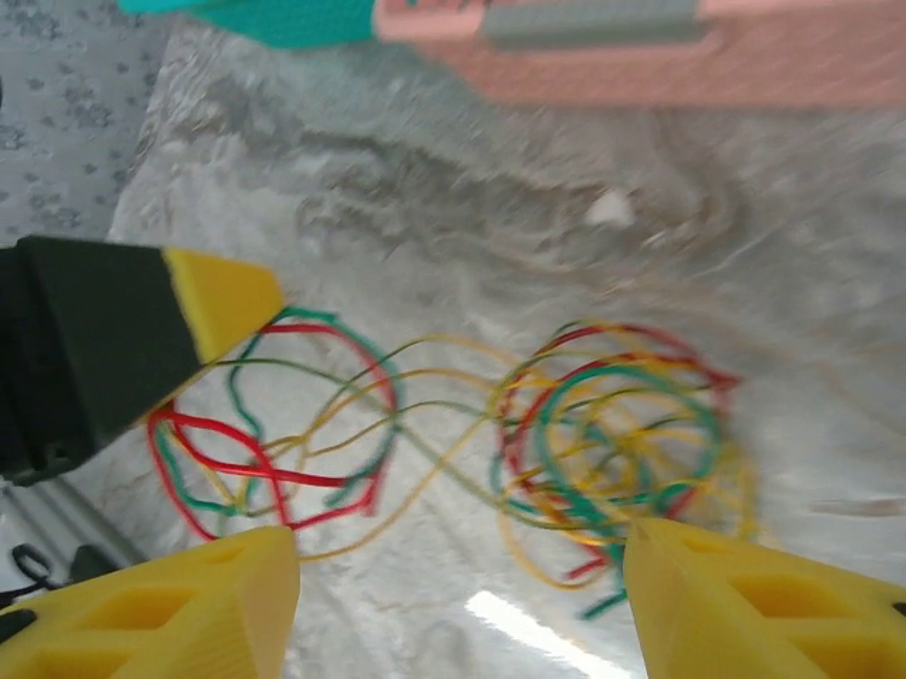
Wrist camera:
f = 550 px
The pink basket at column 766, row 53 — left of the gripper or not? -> No
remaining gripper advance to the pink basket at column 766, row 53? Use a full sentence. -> Moving straight along its axis, the tool tip reaches the level of the pink basket at column 766, row 53 after 0.133m.
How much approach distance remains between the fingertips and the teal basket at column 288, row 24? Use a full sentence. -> Measured along the approach axis, the fingertips are short of the teal basket at column 288, row 24 by 0.331m.
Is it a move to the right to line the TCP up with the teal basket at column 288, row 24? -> No
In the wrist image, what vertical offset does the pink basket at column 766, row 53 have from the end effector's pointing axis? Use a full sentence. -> In the gripper's frame, the pink basket at column 766, row 53 sits relative to its pointing line, up or down, at 0.081m up.
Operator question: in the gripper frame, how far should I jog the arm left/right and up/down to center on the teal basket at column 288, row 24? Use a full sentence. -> In the gripper frame, pointing the fingers straight at the teal basket at column 288, row 24 calls for a shift of 0.106m left and 0.105m up.
